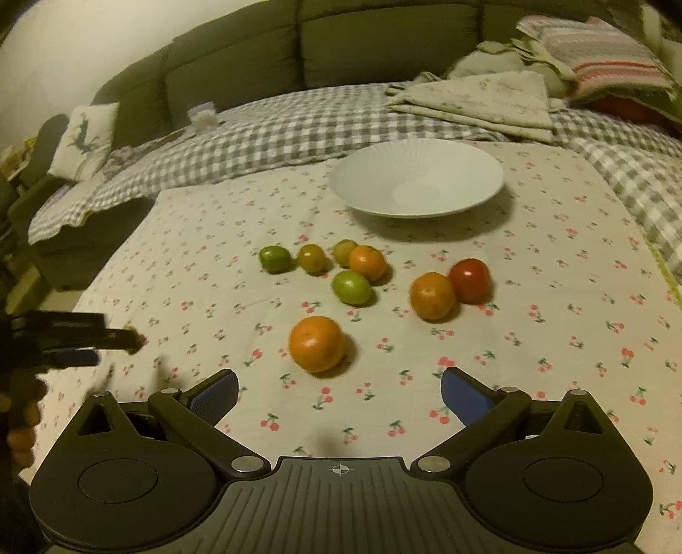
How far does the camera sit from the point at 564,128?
1.327 ft

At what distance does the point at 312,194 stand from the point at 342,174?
0.209 ft

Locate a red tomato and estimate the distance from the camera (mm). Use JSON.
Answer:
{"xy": [470, 280], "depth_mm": 239}

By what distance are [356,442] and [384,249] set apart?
198 millimetres

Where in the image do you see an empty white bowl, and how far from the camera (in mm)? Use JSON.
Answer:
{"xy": [418, 177], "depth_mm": 404}

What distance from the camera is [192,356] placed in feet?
0.902

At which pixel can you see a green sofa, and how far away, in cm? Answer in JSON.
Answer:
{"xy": [341, 56], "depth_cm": 79.9}

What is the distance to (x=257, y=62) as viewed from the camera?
2.807 feet

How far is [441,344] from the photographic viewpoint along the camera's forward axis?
0.230 metres

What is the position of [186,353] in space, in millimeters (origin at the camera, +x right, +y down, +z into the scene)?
(-152, 57, 280)

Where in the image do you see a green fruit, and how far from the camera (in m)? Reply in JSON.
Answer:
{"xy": [352, 288], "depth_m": 0.267}

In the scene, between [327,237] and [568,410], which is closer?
[568,410]

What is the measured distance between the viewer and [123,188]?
2.115 feet

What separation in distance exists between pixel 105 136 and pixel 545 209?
1.545m

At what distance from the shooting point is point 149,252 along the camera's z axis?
1.451ft

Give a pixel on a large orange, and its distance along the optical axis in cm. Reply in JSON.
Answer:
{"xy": [316, 343], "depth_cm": 22.0}

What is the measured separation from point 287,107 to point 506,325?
0.738 m

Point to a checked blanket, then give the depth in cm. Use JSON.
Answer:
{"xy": [277, 132], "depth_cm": 53.5}

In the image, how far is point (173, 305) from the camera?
0.336 metres

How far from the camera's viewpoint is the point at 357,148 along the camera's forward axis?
0.491 meters

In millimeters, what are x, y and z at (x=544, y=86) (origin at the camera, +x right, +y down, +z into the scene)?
(401, -414, 435)

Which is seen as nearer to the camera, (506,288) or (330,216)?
(506,288)

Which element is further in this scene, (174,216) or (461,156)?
(174,216)
